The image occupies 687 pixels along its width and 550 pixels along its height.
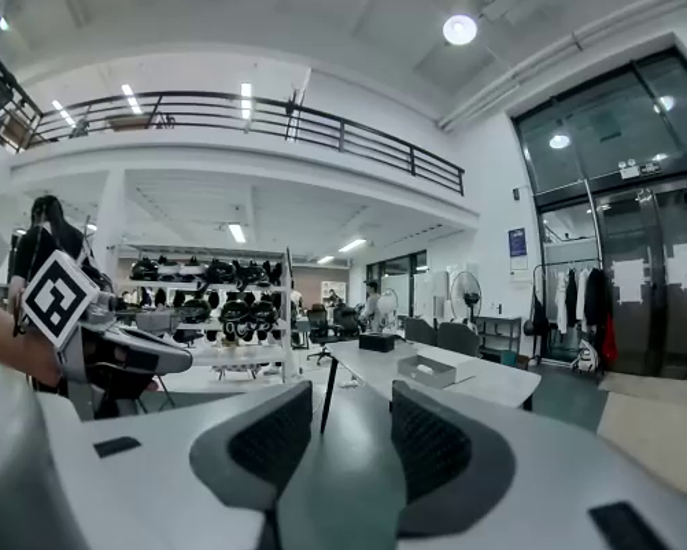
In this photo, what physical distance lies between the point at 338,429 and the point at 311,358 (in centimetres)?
263.2

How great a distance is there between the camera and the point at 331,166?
2.31m

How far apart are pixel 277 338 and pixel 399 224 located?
10.517 ft

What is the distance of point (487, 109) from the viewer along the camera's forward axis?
276.3cm

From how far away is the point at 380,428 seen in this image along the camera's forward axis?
1.41m

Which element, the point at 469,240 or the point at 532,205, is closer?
the point at 532,205

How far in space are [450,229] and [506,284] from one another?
159.2 cm

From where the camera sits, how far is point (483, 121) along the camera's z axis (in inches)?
121.01

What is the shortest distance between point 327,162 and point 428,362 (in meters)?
2.27

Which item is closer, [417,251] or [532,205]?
[532,205]

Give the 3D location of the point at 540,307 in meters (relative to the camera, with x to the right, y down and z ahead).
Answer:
(2.787, 0.446, 2.201)

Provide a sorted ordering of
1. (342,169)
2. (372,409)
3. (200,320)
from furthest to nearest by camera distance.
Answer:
1. (342,169)
2. (200,320)
3. (372,409)

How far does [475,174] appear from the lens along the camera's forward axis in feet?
11.11

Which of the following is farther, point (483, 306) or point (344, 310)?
point (344, 310)

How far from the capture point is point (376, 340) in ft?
3.94

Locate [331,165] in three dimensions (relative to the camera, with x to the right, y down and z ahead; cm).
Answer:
(-15.2, -128.6, 227.1)

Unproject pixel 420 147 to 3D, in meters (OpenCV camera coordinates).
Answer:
(1.389, -2.366, 3.337)

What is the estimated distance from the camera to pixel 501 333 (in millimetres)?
2708

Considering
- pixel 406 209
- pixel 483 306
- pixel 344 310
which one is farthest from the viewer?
pixel 344 310

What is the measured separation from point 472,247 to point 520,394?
357.3 cm

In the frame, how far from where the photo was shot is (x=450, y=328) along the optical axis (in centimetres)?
183.1

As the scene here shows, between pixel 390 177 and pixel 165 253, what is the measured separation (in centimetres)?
304.9

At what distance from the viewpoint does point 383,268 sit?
225.74 inches
